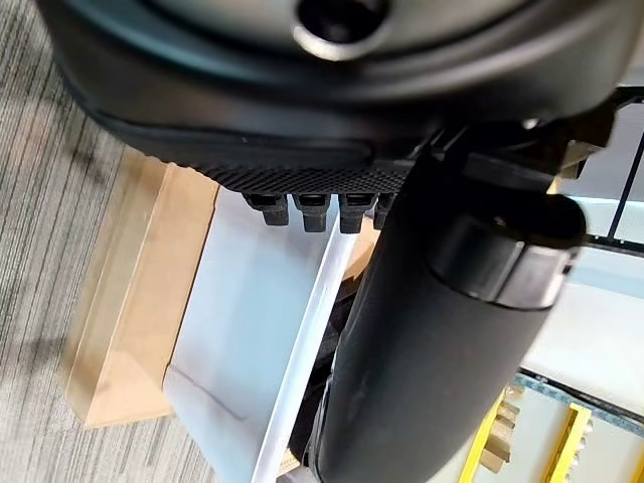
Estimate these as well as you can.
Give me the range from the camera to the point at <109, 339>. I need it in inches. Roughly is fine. 19 inches
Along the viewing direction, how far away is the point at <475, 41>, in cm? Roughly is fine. 4 centimeters
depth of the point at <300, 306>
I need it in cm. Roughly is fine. 41 centimeters
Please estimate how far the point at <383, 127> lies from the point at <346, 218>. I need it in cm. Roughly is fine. 14 centimeters
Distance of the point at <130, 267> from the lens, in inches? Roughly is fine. 19 inches
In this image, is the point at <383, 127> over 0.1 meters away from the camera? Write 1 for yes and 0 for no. 0
